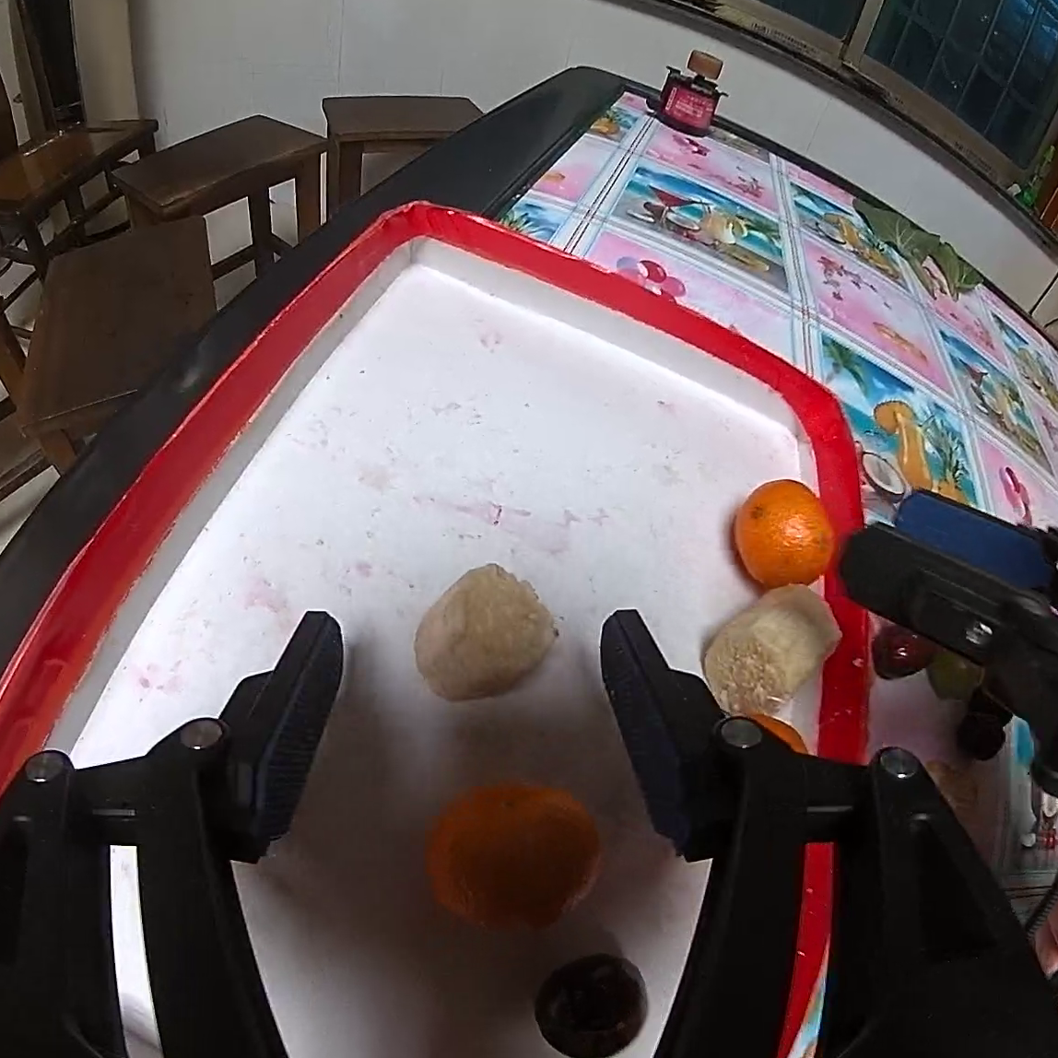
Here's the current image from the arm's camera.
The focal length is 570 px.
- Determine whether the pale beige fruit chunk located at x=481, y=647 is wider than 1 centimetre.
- yes
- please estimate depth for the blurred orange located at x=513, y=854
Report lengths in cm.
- 9.2 centimetres
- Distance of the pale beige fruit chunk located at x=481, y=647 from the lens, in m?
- 0.123 metres
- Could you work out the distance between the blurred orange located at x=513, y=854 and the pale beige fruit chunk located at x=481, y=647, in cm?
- 4.7 centimetres
